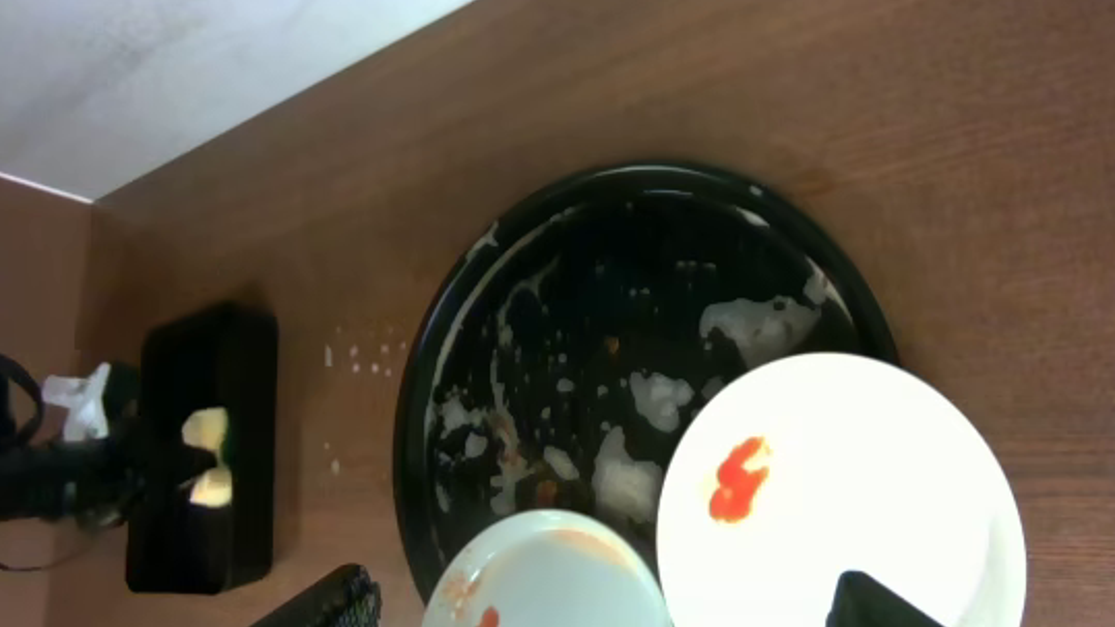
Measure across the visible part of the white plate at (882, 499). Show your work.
Real size ≈ 18.1 cm
Edges: (666, 597), (1000, 469)
Size in the image = √((1000 − 666)² + (597 − 469)²) = 358 px
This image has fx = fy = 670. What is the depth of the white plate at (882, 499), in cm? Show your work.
Depth = focal length × real size / size in the image = 670 × 18.1 / 358 = 33.9 cm
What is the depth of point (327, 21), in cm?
60.1
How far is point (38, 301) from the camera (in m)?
0.878
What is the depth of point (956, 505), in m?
0.307
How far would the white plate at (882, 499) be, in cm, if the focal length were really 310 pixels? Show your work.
Depth = focal length × real size / size in the image = 310 × 18.1 / 358 = 15.7 cm
